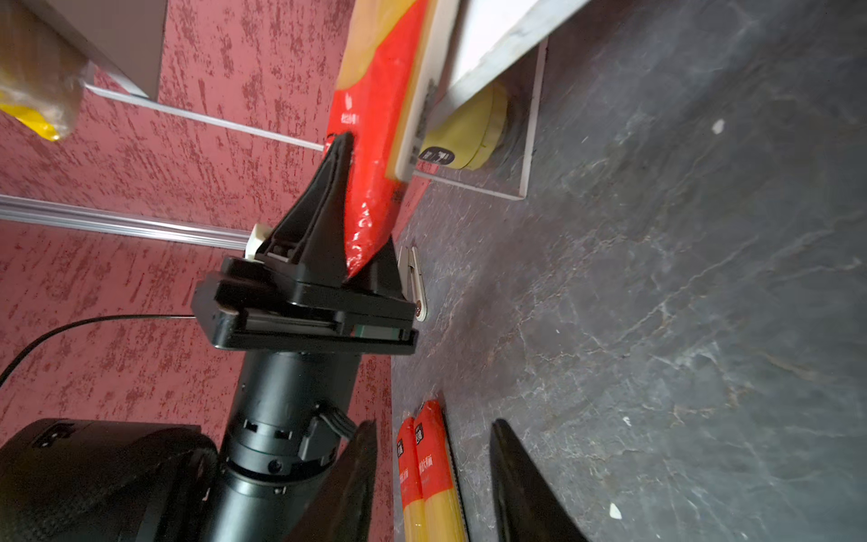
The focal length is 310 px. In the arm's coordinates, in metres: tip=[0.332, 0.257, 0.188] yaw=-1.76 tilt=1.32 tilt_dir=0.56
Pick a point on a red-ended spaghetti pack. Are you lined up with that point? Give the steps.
Red-ended spaghetti pack: pixel (389, 74)
Spot straight below the gripper: (749, 410)
Offset right in the image ≈ 0.000 m
Offset up in the image ≈ 0.131 m
Image right, in the arm's axes = (cos(yaw), sin(yaw)) = (cos(-1.76), sin(-1.76)) = (-0.188, -0.982)
Image up, in the arm's axes = (-sin(yaw), cos(yaw)) = (0.982, -0.188)
Move = offset right × image right + offset up × image up = 0.000 × (-0.188, -0.982) + 0.131 × (0.982, -0.188) = (0.129, -0.025) m
Target = tip + move = (0.332, 0.257) + (0.129, -0.025) = (0.461, 0.232) m
Distance to move = √(0.129² + (-0.025)²) = 0.131 m
Lined up (within 0.02 m)? 0.131 ≥ 0.02, so no
